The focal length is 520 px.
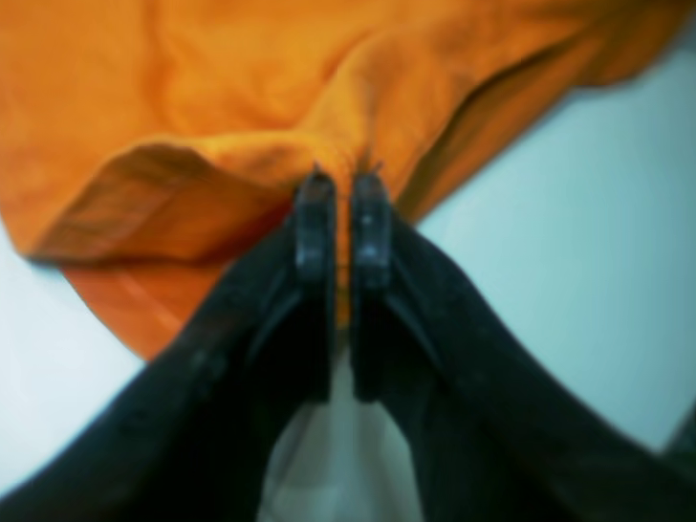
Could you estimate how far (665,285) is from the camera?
30.7cm

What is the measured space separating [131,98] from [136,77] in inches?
0.46

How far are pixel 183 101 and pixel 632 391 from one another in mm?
276

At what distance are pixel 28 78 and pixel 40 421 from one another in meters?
0.140

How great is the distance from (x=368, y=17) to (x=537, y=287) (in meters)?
0.171

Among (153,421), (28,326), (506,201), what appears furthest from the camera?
(506,201)

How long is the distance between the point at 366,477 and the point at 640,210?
0.744ft

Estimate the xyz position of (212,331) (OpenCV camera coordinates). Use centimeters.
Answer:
(-2.0, 1.0, 7.6)

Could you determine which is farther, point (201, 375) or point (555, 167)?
point (555, 167)

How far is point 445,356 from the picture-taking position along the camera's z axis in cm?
6.9

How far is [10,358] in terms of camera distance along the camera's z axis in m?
0.202

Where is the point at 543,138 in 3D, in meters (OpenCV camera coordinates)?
(0.115, -0.072, 0.304)

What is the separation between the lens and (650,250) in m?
0.308

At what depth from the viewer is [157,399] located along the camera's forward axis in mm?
65

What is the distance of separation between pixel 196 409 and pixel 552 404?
0.140 ft

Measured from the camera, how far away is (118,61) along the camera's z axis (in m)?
0.228

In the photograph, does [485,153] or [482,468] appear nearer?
[482,468]

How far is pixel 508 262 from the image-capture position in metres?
0.275

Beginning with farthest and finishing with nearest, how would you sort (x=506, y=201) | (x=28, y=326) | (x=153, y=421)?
(x=506, y=201) > (x=28, y=326) > (x=153, y=421)

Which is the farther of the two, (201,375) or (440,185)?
(440,185)

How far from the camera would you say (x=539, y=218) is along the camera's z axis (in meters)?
0.288

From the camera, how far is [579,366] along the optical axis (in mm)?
278

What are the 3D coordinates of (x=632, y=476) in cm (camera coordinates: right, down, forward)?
(2.9, 2.2, 5.3)
